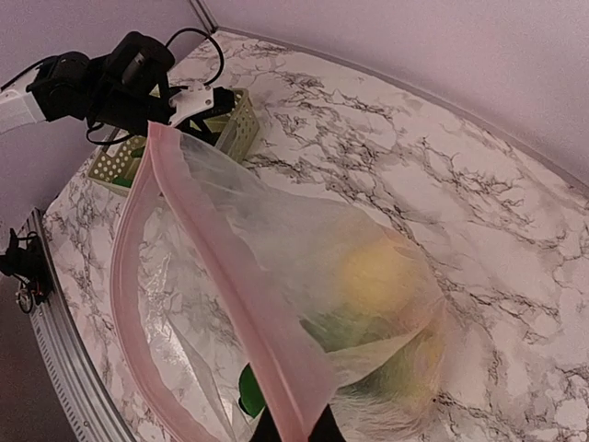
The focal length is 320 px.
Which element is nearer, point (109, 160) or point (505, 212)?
point (505, 212)

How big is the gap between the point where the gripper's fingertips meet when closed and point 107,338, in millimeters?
495

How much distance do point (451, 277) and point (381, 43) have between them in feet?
1.266

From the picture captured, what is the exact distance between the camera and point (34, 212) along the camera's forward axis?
27.62 inches

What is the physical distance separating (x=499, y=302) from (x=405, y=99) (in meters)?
0.336

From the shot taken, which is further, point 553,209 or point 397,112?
point 397,112

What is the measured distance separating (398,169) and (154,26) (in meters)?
0.743

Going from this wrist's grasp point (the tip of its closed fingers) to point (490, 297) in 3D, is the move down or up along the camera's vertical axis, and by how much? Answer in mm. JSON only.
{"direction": "down", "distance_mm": 42}

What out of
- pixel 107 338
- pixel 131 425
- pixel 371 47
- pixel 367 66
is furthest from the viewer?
pixel 367 66

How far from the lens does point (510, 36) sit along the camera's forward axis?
0.275 metres

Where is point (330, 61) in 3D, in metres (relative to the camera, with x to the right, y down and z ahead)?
(0.086, -0.308, 0.570)

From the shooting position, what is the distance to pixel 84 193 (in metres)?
0.638

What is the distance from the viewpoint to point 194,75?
2.234 ft

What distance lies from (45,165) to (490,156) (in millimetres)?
990

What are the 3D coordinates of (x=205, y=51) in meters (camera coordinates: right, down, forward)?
(-0.208, -0.427, 0.720)

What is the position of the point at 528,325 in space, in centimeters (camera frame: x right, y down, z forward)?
(28.5, 12.6, 28.4)

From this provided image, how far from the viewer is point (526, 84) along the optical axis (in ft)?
1.009

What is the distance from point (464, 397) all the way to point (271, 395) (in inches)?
12.88

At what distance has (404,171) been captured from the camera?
0.417 m

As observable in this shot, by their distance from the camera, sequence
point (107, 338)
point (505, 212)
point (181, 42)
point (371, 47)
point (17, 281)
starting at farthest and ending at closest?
point (181, 42) > point (17, 281) > point (371, 47) > point (107, 338) > point (505, 212)

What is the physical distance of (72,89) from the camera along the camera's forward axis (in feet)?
0.962

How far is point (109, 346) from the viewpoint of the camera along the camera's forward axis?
445 mm

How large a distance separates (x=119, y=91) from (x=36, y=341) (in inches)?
22.53

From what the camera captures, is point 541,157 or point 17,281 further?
point 17,281

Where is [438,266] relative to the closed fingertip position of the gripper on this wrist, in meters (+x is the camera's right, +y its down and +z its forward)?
(0.182, 0.007, 0.257)

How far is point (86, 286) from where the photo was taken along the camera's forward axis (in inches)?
20.35

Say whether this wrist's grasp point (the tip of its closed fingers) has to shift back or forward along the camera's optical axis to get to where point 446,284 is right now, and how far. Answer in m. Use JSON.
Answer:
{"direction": "forward", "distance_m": 0.246}
